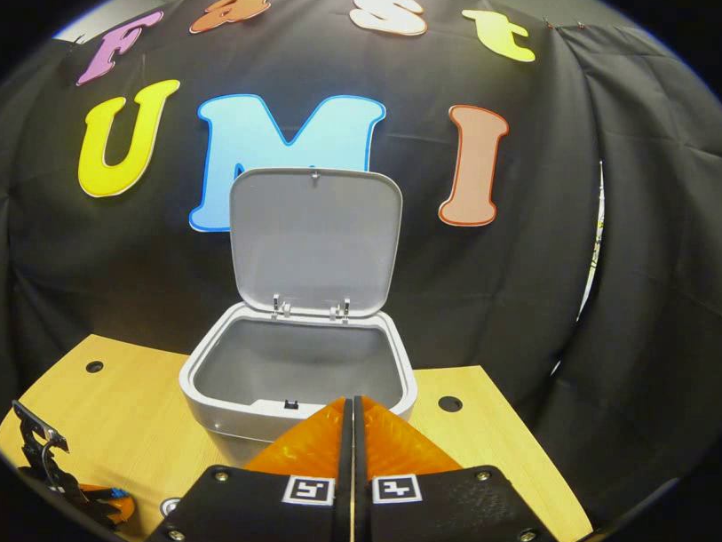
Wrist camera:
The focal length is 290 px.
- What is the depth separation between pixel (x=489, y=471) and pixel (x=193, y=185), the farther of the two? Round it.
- 37cm
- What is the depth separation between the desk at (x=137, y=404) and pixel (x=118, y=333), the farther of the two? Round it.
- 15cm
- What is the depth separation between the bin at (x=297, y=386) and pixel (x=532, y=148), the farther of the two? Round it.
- 10cm
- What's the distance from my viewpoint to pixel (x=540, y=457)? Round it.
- 32cm
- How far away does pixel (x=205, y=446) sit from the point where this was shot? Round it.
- 33cm
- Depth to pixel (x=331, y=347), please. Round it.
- 36cm
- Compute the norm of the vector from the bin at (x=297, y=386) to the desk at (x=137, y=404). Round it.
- 35cm
